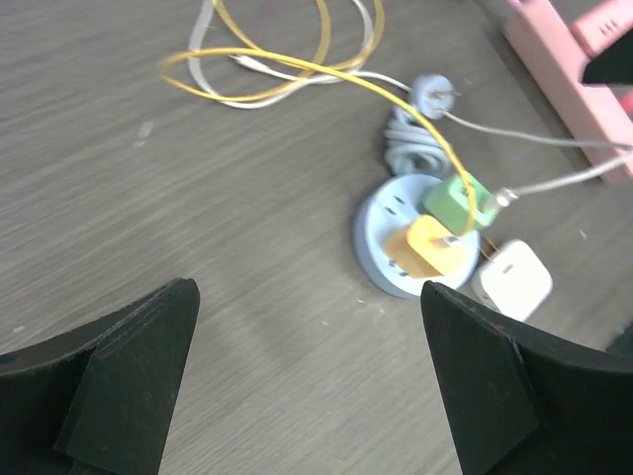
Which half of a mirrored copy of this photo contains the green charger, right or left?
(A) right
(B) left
B

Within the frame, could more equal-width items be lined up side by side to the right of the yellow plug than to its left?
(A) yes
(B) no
B

